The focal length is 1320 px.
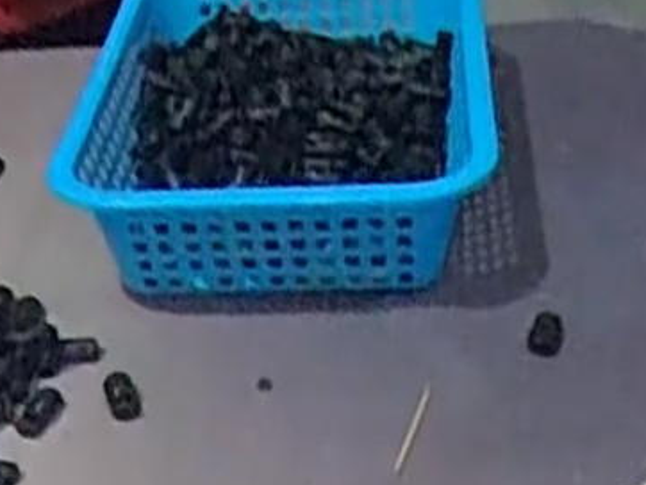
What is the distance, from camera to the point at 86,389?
63.0cm

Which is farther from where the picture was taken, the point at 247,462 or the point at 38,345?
the point at 38,345

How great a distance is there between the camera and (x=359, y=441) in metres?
0.595

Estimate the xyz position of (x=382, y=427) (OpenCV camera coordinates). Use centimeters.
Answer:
(2.8, 8.5, 60.5)

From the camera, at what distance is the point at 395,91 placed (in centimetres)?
76.9

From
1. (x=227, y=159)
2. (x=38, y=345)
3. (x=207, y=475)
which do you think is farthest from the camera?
(x=227, y=159)

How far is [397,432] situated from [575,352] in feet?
0.371

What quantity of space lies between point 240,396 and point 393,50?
27.2cm

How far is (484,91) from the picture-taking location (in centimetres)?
69.0

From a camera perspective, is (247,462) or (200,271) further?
(200,271)

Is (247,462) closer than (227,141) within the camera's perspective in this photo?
Yes

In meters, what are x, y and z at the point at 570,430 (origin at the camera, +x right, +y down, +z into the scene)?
(0.120, 0.092, 0.642)

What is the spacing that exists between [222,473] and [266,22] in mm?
367

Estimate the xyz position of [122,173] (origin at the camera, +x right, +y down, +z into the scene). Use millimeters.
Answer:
(-108, -37, 713)

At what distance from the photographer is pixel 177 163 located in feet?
2.435

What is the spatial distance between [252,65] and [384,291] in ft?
0.615

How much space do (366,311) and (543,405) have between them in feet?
0.344

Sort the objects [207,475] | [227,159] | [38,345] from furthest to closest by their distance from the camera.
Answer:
[227,159] > [38,345] > [207,475]

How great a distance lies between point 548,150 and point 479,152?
245 millimetres

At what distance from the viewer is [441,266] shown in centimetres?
67.6

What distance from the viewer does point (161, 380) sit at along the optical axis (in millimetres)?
635

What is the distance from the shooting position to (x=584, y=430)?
2.112ft

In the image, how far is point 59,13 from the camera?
3.574 ft
